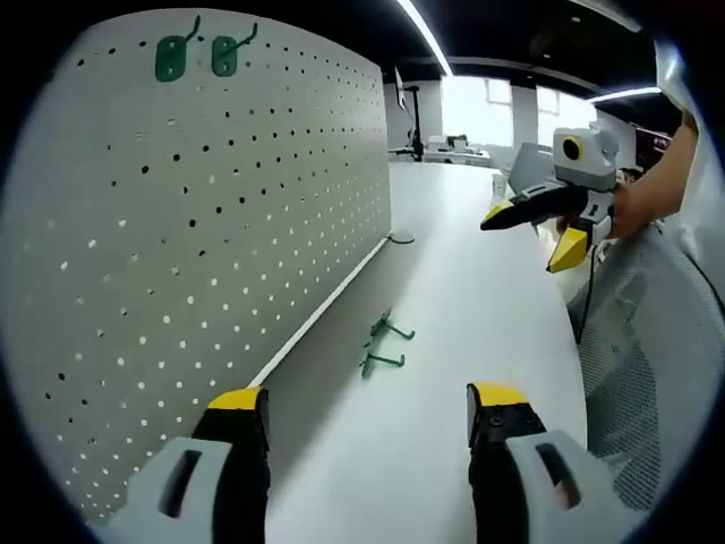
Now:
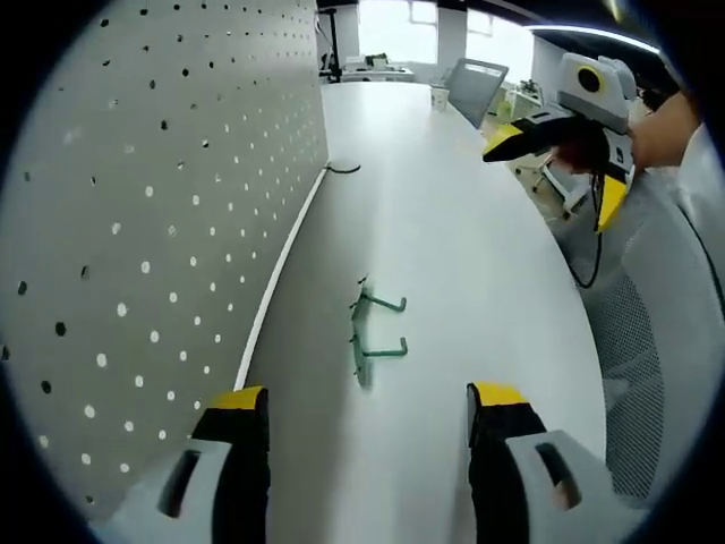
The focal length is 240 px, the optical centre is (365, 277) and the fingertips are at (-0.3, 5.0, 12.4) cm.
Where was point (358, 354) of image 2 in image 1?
[367, 355]
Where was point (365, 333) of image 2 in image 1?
[376, 345]
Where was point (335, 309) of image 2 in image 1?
[362, 327]
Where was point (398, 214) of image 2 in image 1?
[431, 276]
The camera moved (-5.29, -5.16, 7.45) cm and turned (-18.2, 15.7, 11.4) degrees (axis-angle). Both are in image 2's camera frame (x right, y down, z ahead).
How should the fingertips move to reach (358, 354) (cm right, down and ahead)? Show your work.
Match in image 1: (367, 355)
Lens distortion: small
Without the rotation = (367, 355) rotated by (18.2, -15.7, -11.4) degrees = (309, 282)
Disparity in y = 282 - 354 = -72 px
Pixels from centre = 282 - 277 = 5 px
Depth = (focal length * move down - pixels from centre * move ahead) / disparity = (240 * (-5.16) - 5 * 7.45) / (-72) = (-1238.4 - 37.25) / (-72) = -1275.65 / (-72) = 17.7 cm
Right of the camera: about -0.5 cm
Down from the camera: about 6.0 cm
Offset = (right, down, depth) - fingertips = (-0.5, 6.0, 17.7) - (-0.3, 5.0, 12.4) = (-0.2, 1.0, 5.3) cm
Would closing now pinch that exact spot? no
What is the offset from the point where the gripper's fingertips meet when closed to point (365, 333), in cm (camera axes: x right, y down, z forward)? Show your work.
Match in image 1: (376, 345)
Lens distortion: small
Without the rotation = (376, 345) rotated by (18.2, -15.7, -11.4) degrees = (316, 271)
Disparity in y = 271 - 333 = -62 px
Pixels from centre = 271 - 277 = -6 px
Depth = (focal length * move down - pixels from centre * move ahead) / disparity = (240 * (-5.16) - (-6) * 7.45) / (-62) = (-1238.4 - (-44.7)) / (-62) = -1193.7 / (-62) = 19.3 cm
Right of the camera: about 0.0 cm
Down from the camera: about 4.7 cm
Offset = (right, down, depth) - fingertips = (0.0, 4.7, 19.3) - (-0.3, 5.0, 12.4) = (0.3, -0.3, 6.9) cm
Would closing now pinch that exact spot? no
